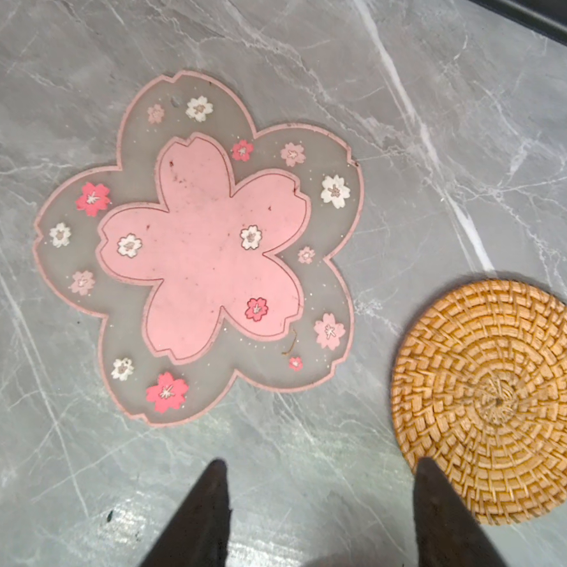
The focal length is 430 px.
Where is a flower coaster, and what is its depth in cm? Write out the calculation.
Position in the image: (191, 242)
Endpoints: (132, 102), (299, 389)
Span in the image = sqrt((299 - 132)^2 + (389 - 102)^2) = 332 px
Physical span ≈ 15.1 cm
Depth = focal length * physical span / span in the image = 430 * 15.1 / 332 = 19.6 cm
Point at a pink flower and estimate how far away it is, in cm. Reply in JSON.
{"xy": [165, 394], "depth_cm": 19.9}
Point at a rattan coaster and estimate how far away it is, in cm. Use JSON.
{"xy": [500, 388], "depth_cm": 20.7}
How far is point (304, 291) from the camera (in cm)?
20.7
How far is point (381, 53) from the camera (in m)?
0.214
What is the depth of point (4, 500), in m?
0.196
